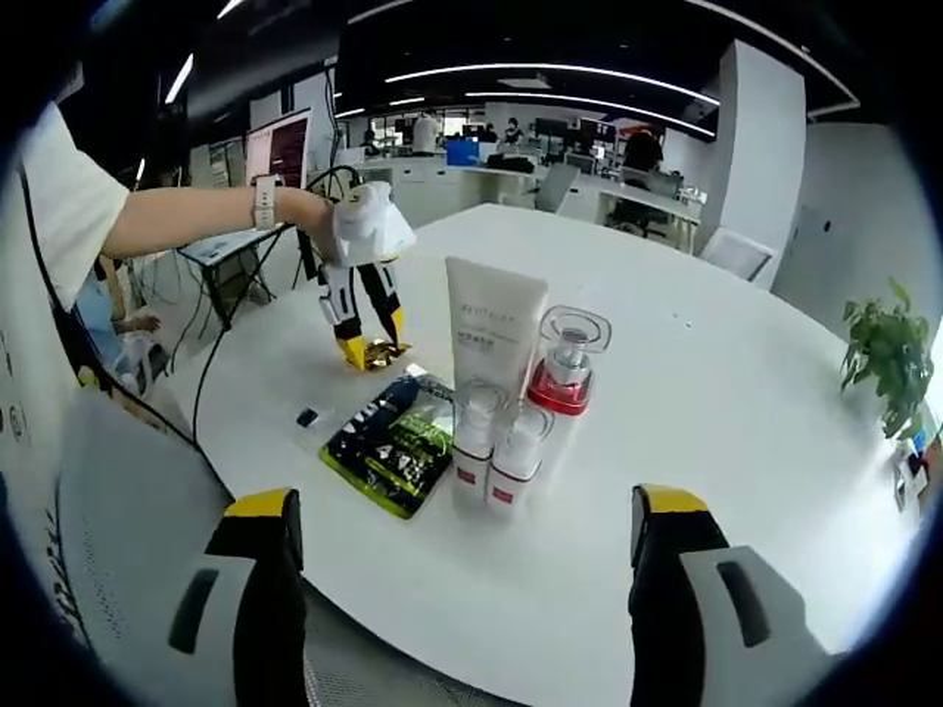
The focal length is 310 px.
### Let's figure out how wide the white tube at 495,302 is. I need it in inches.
2.0in

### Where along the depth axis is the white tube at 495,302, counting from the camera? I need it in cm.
16.6cm

